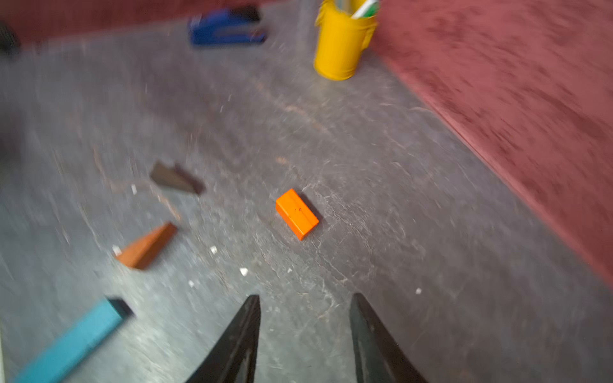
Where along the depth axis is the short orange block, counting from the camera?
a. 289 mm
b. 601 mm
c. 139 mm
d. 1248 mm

a. 289 mm

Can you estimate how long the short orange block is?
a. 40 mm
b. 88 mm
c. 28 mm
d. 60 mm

d. 60 mm

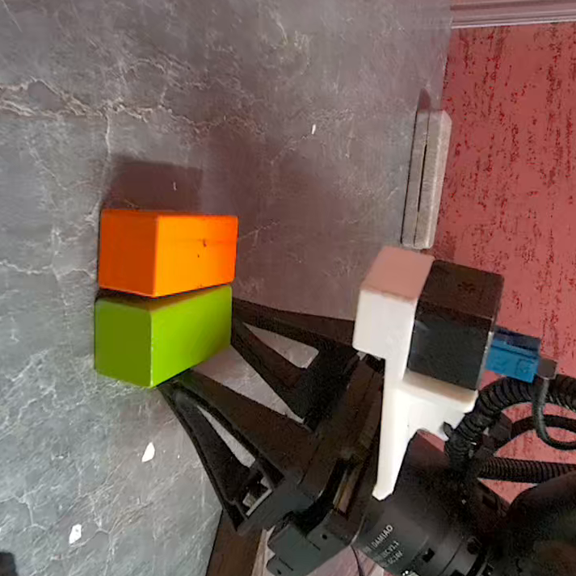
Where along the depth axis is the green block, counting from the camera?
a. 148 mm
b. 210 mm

b. 210 mm

